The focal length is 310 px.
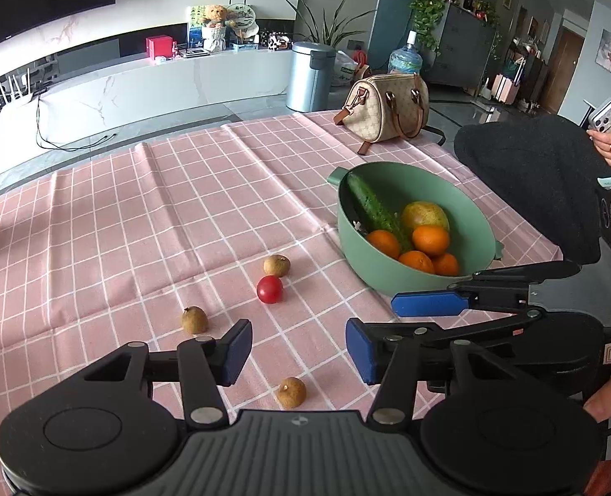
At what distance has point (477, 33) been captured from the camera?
221.8 centimetres

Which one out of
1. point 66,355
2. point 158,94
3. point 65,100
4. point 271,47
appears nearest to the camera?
point 66,355

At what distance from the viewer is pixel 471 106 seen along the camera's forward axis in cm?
270.7

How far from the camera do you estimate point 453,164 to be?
0.598 meters

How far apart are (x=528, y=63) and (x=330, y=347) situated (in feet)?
16.767

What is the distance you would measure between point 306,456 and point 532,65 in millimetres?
5342

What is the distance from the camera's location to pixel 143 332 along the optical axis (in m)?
0.261

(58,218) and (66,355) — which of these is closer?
(66,355)

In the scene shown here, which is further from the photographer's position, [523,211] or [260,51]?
[260,51]

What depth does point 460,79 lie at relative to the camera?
2.633 meters

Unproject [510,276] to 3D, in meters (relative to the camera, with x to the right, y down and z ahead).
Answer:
(0.135, 0.018, 0.172)

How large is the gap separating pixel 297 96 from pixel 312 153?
125.3cm

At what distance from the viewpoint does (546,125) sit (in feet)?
1.367

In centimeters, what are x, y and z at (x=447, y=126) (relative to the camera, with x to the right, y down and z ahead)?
(104.4, -89.2, 198.4)

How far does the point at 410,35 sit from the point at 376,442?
2705 mm

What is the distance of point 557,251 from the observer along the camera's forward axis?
0.459 metres

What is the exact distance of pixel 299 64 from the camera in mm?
1450

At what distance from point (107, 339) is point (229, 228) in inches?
7.71

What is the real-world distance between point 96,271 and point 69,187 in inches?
8.40

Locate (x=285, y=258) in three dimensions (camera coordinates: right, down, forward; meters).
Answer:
(-0.021, 0.011, 0.323)

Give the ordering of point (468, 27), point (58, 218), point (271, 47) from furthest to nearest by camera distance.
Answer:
1. point (468, 27)
2. point (271, 47)
3. point (58, 218)

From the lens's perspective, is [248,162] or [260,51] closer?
[248,162]

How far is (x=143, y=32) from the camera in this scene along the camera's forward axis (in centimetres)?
126.1
